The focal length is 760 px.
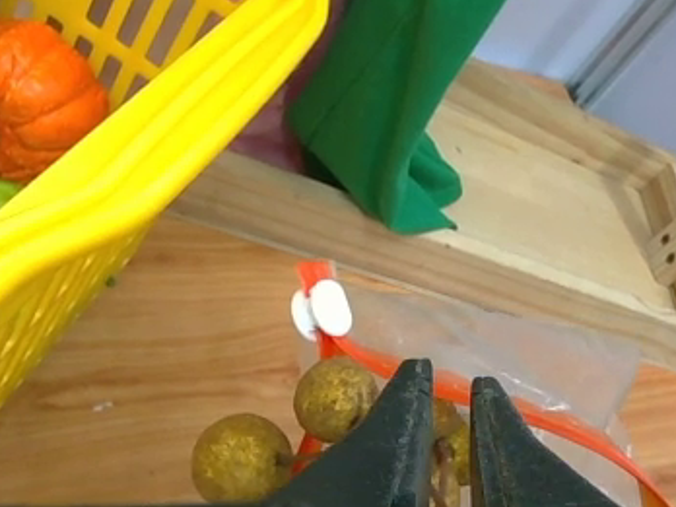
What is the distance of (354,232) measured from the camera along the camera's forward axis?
1.590 ft

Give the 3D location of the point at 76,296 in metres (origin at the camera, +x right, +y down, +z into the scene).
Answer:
(-0.102, 0.017, 0.319)

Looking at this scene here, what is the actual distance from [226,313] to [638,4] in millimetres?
598

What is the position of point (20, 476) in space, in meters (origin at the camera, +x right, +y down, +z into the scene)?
(-0.138, 0.099, 0.351)

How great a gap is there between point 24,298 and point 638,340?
520 millimetres

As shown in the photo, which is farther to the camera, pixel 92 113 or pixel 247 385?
pixel 247 385

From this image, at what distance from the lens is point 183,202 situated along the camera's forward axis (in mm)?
469

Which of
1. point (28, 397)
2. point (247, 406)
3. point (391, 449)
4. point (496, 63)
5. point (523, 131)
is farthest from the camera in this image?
point (496, 63)

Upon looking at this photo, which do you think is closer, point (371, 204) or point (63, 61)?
point (63, 61)

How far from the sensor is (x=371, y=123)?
16.18 inches

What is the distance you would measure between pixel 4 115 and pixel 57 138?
0.069 feet

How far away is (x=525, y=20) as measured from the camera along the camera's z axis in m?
0.781

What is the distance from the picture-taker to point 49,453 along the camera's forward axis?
1.188ft

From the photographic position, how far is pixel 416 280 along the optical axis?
520 millimetres

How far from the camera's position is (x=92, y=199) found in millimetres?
151

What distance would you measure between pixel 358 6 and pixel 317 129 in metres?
0.082

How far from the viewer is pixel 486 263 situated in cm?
50.4

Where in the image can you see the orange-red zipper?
(601,447)
